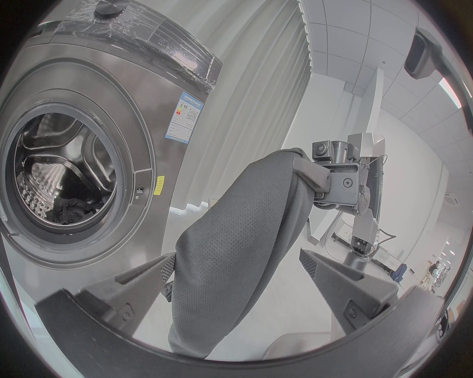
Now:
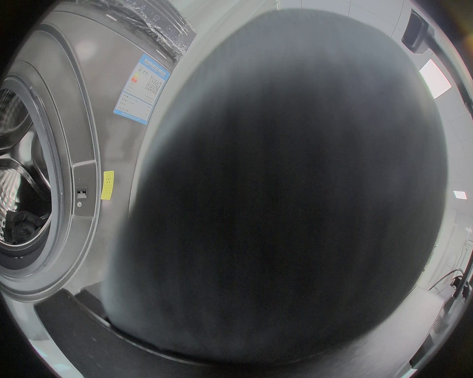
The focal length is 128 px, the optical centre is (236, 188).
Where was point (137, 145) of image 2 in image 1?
[181, 158]
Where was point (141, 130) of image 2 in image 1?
[184, 148]
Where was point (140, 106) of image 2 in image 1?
[183, 131]
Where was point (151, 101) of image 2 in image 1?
[191, 127]
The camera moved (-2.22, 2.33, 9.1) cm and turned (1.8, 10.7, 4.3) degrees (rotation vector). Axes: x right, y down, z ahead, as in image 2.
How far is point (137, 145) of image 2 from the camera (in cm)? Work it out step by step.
Match in image 1: (181, 158)
Lens distortion: too large to triangulate
Depth: about 19.2 cm
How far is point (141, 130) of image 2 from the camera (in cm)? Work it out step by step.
Match in image 1: (184, 148)
Lens distortion: too large to triangulate
Depth: about 18.6 cm
